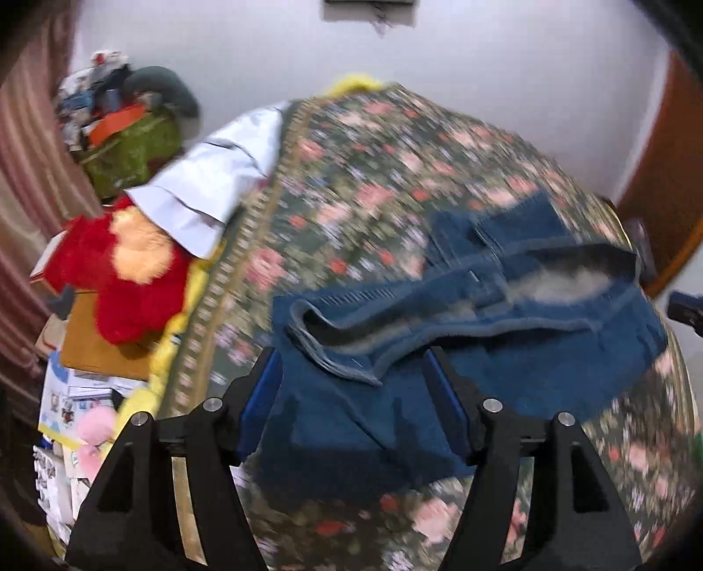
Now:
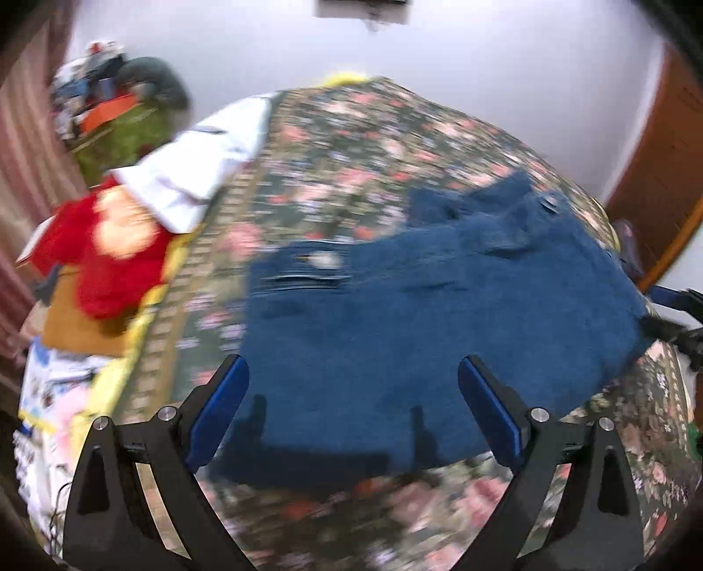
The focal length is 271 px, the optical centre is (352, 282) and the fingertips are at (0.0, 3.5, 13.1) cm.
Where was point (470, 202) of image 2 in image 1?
[492, 226]
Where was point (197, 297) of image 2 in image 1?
[222, 330]
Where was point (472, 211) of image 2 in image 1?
[493, 238]
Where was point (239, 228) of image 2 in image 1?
[259, 253]
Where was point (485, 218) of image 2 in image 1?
[506, 245]
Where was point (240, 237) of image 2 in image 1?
[261, 264]
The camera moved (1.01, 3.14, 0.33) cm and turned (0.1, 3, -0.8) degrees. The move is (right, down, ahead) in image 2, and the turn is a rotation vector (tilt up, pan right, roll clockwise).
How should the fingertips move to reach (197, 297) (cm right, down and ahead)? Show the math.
Same point in image 1: (222, 330)
Lens distortion: too large to triangulate
Depth by eye ~ 23.1 cm
Right of the camera ~ -15.1 cm
Down from the camera ~ 1.4 cm
From the fingertips = (right, down, depth) - fingertips = (-15.1, 1.4, 23.1) - (0.0, 3.5, 13.1) = (-15.1, -2.1, 10.0) cm
If I closed now, would that point be between the fingertips? no
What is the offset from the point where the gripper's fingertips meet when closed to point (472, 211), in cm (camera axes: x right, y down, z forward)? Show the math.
Same point in image 1: (493, 238)
Lens distortion: too large to triangulate
Depth by eye ~ 29.5 cm
Right of the camera ~ 14.3 cm
Down from the camera ~ -8.5 cm
From the fingertips = (right, down, depth) - fingertips = (14.3, -8.5, 29.5) - (0.0, 3.5, 13.1) = (14.3, -12.0, 16.4) cm
If I closed now, would that point be between the fingertips? no
